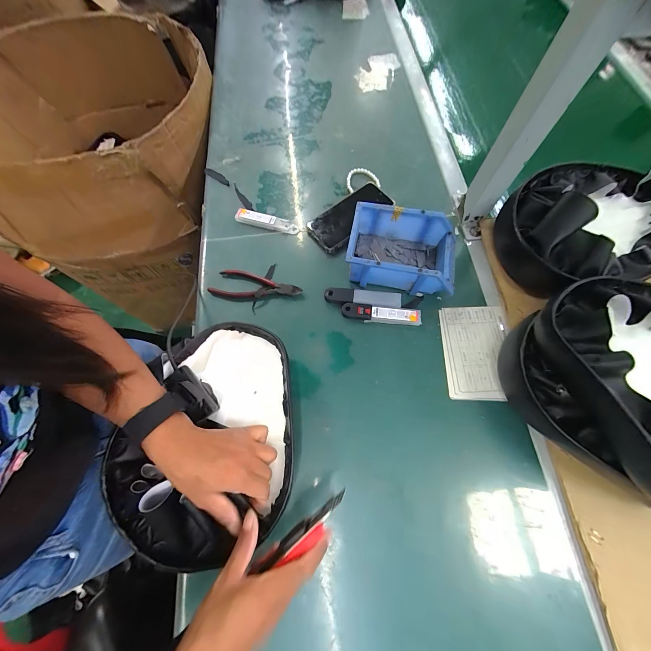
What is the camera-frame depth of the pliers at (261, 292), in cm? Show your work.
Edges: (207, 288), (302, 291)
Physical span across the view ≈ 16.7 cm
Apparent span = √((302 − 207)² + (291 − 288)²) = 95 px
Focal length ≈ 270 px
Distance = focal length × physical span ÷ apparent span = 270 × 16.7 ÷ 95 = 47.5 cm
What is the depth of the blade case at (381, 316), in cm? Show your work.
Edges: (341, 310), (421, 318)
Physical span across the view ≈ 13.3 cm
Apparent span = √((421 − 341)² + (318 − 310)²) = 80 px
Distance = focal length × physical span ÷ apparent span = 270 × 13.3 ÷ 80 = 44.9 cm
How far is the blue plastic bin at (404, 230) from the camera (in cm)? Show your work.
Edges: (346, 251), (454, 251)
Physical span across the view ≈ 18.3 cm
Apparent span = 454 − 346 = 108 px
Distance = focal length × physical span ÷ apparent span = 270 × 18.3 ÷ 108 = 45.8 cm
